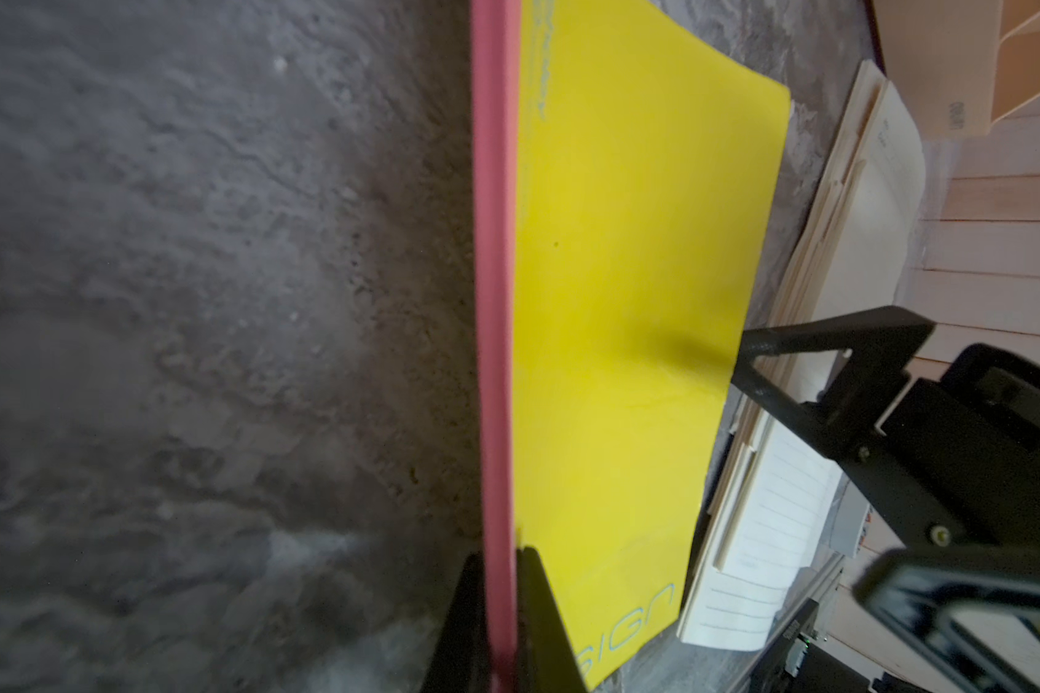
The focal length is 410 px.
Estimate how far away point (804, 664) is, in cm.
41.0
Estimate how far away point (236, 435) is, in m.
0.065
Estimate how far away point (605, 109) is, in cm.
9.6
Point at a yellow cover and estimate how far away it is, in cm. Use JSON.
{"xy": [653, 129], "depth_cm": 10.9}
